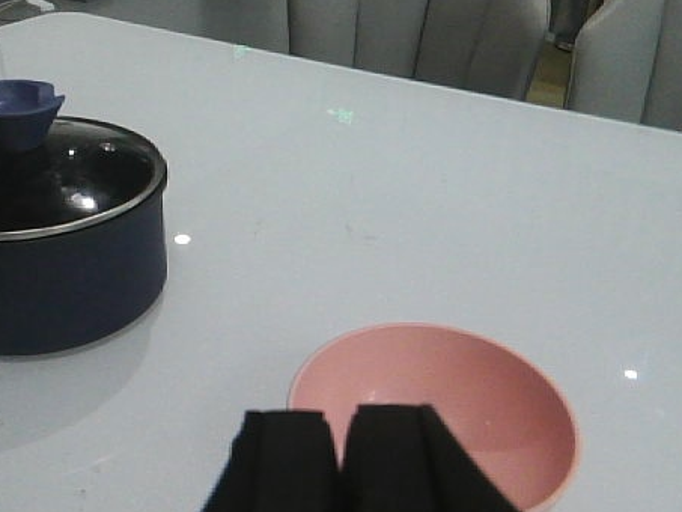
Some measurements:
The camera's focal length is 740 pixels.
Which is the more distant of the surface at (545, 220) and the surface at (538, 399)?
surface at (545, 220)
From this vantage point, how far off is the surface at (581, 68)? In meters, please. Round it. Just the number.
1.19
When you look at this picture and think about how far things are from the camera, which would you say is nearer, the surface at (71, 479) or the surface at (429, 469)?
surface at (429, 469)
